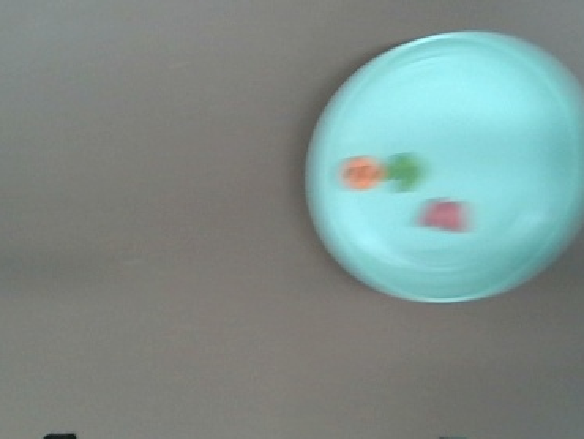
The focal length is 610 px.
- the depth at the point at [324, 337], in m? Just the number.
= 0.505
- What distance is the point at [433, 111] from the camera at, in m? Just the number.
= 0.444
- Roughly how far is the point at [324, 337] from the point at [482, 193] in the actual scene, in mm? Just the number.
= 172
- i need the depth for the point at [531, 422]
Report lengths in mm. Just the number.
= 524
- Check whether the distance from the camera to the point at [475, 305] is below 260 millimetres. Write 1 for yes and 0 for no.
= 0
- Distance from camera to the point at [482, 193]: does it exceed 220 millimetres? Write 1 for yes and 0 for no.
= 1
